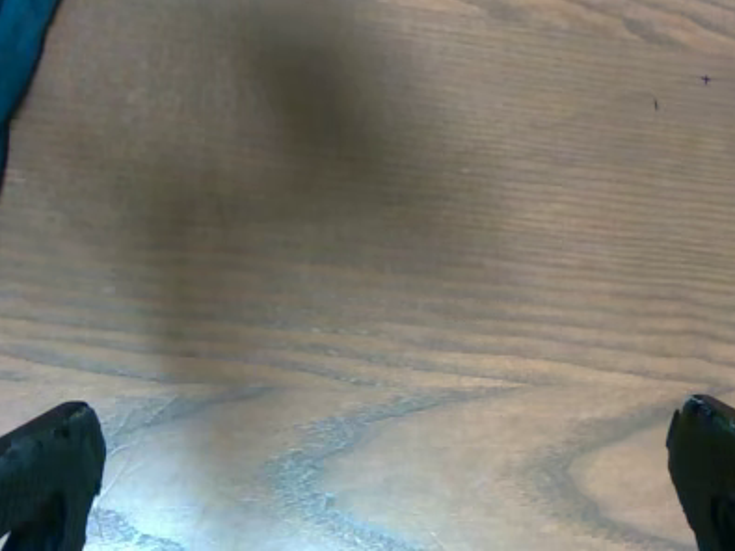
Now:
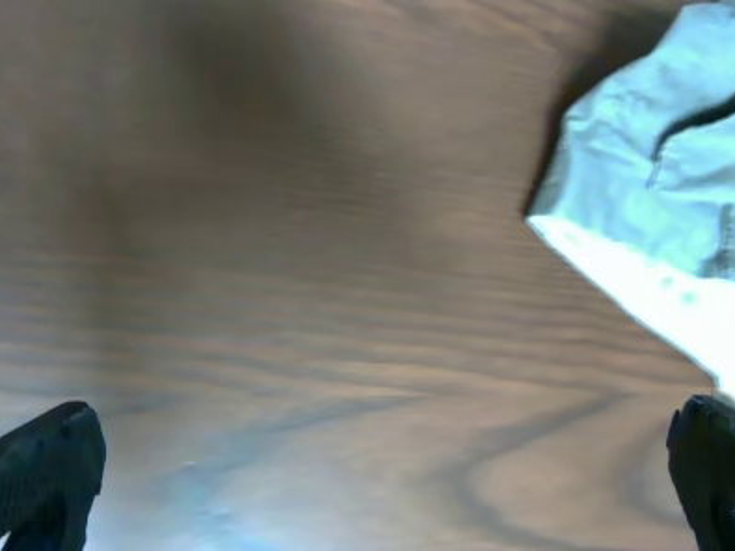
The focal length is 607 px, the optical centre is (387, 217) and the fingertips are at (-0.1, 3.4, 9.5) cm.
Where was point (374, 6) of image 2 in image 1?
[456, 8]
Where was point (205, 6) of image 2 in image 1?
[293, 19]
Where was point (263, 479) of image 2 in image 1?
[367, 467]
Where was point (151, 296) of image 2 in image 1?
[255, 290]
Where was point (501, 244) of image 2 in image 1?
[593, 235]
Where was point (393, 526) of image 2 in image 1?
[493, 517]
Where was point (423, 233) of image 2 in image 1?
[511, 225]
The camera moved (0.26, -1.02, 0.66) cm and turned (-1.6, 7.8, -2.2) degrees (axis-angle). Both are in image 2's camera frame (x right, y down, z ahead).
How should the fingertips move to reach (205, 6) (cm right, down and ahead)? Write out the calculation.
Match in image 1: (293, 19)
Lens distortion: small
Without the rotation = (293, 19) rotated by (1.6, -7.8, 2.2) degrees = (213, -12)
Disparity in y = -12 - 6 = -18 px
Pixels from centre = -12 - 217 = -229 px
Depth = (focal length · move down - pixels from centre · move ahead) / disparity = (607 · (-1.02) - (-229) · 0.66) / (-18) = (-619.14 - (-151.14)) / (-18) = -468 / (-18) = 26.0 cm
Right of the camera = (x - centre x) · depth / focal length = (205 - 387) · 26.0 / 607 = -7.8 cm
Down from the camera = (y - centre y) · depth / focal length = (6 - 217) · 26.0 / 607 = -9.0 cm
Offset = (right, down, depth) - fingertips = (-7.8, -9.0, 26.0) - (-0.1, 3.4, 9.5) = (-7.7, -12.4, 16.5) cm
Between the fingers? no
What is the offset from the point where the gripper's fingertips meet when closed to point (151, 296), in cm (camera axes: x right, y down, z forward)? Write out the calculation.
Match in image 1: (255, 290)
Lens distortion: small
Without the rotation = (255, 290) rotated by (1.6, -7.8, 2.2) degrees = (163, 269)
Disparity in y = 269 - 296 = -27 px
Pixels from centre = 269 - 217 = 52 px
Depth = (focal length · move down - pixels from centre · move ahead) / disparity = (607 · (-1.02) - 52 · 0.66) / (-27) = (-619.14 - 34.32) / (-27) = -653.46 / (-27) = 24.2 cm
Right of the camera = (x - centre x) · depth / focal length = (151 - 387) · 24.2 / 607 = -9.4 cm
Down from the camera = (y - centre y) · depth / focal length = (296 - 217) · 24.2 / 607 = 3.1 cm
Offset = (right, down, depth) - fingertips = (-9.4, 3.1, 24.2) - (-0.1, 3.4, 9.5) = (-9.3, -0.3, 14.7) cm
Between the fingers? no
